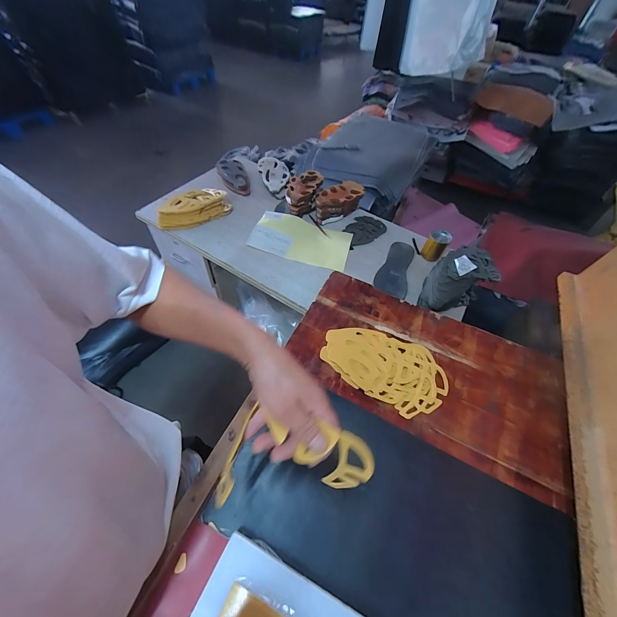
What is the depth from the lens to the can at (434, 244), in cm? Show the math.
Edge pixels: (445, 230), (425, 260)
Real size across the line of sight: about 12.2 cm
Size in the image = sqrt((445 - 425)^2 + (260 - 230)^2) = 36 px
Focal length: about 280 px
Distance from the camera = focal length * real size / size in the image = 280 * 12.2 / 36 = 94.9 cm
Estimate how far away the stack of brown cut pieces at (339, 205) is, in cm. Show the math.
Edge pixels: (315, 209), (364, 191)
Real size across the line of sight: about 20.0 cm
Size in the image = sqrt((364 - 315)^2 + (209 - 191)^2) = 52 px
Distance from the camera = focal length * real size / size in the image = 280 * 20.0 / 52 = 107.7 cm
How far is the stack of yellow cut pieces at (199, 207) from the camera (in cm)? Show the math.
Edge pixels: (156, 220), (227, 197)
Real size across the line of sight: about 26.7 cm
Size in the image = sqrt((227 - 156)^2 + (220 - 197)^2) = 75 px
Distance from the camera = focal length * real size / size in the image = 280 * 26.7 / 75 = 99.7 cm
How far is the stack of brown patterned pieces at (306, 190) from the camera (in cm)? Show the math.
Edge pixels: (303, 172), (303, 215)
Real size across the line of sight: about 16.8 cm
Size in the image = 215 - 172 = 43 px
Distance from the camera = focal length * real size / size in the image = 280 * 16.8 / 43 = 109.4 cm
